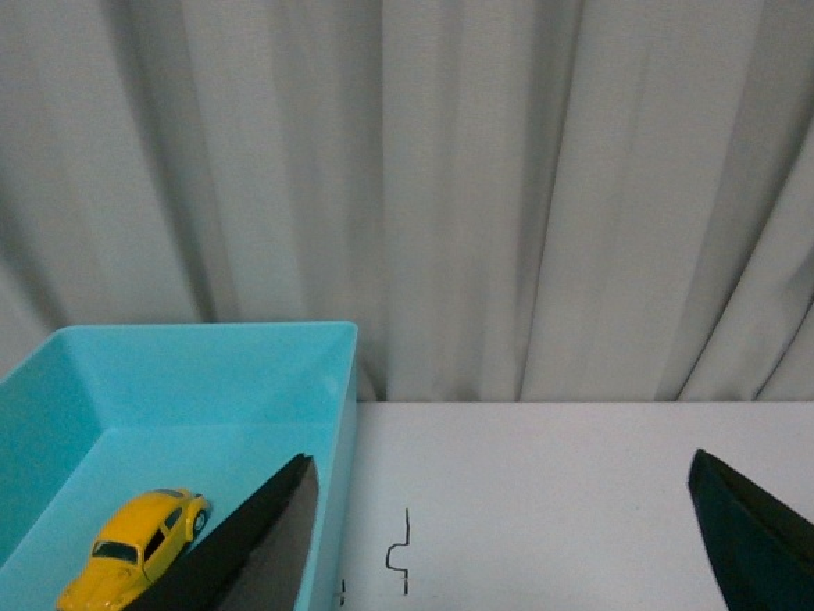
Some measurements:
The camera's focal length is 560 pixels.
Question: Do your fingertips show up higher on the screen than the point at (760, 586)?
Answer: Yes.

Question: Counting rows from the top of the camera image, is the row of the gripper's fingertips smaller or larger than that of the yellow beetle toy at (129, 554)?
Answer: The row number is smaller for the gripper's fingertips.

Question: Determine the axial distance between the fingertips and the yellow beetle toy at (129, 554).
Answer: The fingertips would come level with the yellow beetle toy at (129, 554) after a forward move of 14.3 centimeters.

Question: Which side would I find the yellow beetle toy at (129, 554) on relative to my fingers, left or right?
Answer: Relative to the end effector, the yellow beetle toy at (129, 554) falls on the left.

